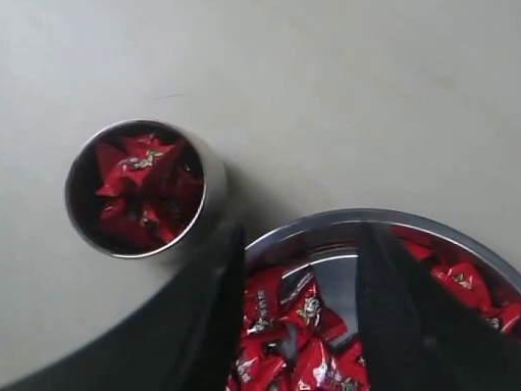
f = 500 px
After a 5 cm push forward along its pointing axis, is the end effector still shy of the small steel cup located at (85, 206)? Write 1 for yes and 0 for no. 1
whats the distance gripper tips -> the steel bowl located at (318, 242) I estimate 6.9 in.
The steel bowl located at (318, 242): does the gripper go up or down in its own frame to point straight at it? To aim directly at the steel bowl located at (318, 242), the end effector must shift, in its own frame, down.
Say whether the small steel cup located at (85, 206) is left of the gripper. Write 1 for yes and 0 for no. 1
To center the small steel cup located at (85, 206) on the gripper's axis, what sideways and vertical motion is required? Move the gripper 4.0 in to the left and 1.9 in down.
